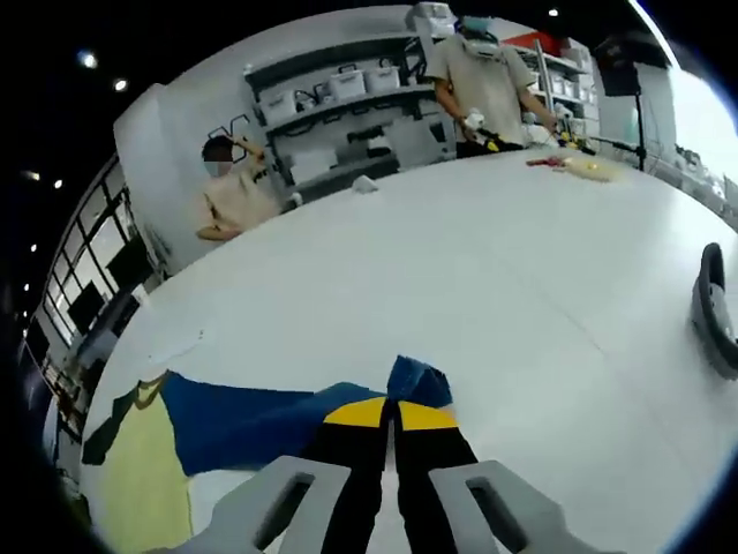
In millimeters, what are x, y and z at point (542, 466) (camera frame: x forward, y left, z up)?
(111, -116, -130)

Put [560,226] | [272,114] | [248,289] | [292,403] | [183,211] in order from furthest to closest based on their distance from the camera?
[183,211] > [272,114] > [248,289] > [560,226] > [292,403]

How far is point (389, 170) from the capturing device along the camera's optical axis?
6.499 feet

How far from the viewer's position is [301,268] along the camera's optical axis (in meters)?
0.44

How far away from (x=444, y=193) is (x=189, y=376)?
664 mm

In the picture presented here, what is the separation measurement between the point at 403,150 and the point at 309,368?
198.7 cm

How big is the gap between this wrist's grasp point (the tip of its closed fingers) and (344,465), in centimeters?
7.3

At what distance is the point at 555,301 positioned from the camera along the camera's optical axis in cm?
22.4

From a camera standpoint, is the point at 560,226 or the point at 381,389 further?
the point at 560,226

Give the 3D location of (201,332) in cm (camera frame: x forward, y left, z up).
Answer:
(36.4, 34.1, -8.6)

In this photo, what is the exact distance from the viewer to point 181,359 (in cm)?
31.6

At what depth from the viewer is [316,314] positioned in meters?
0.32

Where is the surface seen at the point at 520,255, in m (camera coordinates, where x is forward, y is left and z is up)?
(0.303, -0.196, 0.045)

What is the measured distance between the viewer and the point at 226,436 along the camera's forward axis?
0.569 feet

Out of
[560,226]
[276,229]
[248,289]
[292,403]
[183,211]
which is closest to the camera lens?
[292,403]

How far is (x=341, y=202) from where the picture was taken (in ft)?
2.39

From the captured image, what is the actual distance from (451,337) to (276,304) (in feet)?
0.91

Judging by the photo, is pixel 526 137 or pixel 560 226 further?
pixel 526 137

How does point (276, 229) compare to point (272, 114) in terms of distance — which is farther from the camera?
point (272, 114)

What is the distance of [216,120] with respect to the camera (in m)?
1.50

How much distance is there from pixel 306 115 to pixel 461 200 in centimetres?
170.8

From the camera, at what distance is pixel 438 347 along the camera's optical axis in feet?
0.75

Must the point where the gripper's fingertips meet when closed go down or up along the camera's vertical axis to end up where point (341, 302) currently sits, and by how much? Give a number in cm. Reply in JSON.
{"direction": "up", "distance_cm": 3.5}

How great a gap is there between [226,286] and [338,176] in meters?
1.58

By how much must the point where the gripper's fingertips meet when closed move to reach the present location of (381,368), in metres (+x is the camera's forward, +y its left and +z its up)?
(0.099, 0.012, -0.023)

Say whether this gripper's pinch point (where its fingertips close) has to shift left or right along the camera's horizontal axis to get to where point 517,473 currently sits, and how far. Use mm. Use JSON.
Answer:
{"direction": "right", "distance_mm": 85}

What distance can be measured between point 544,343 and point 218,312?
1.717 feet
